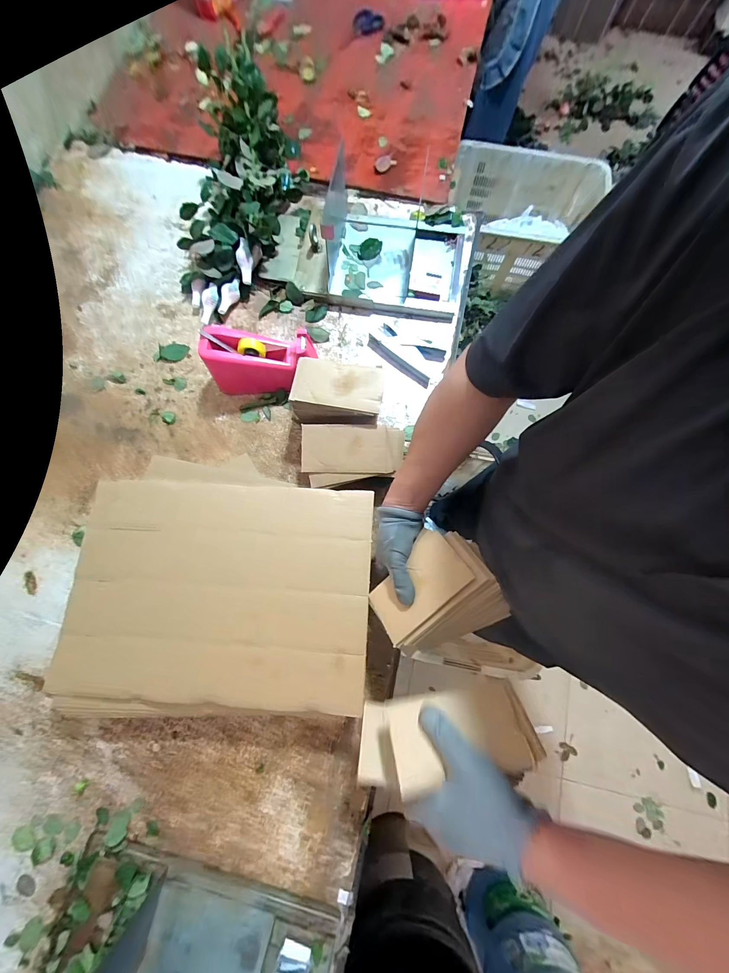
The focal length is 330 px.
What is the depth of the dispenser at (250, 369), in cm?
60.9
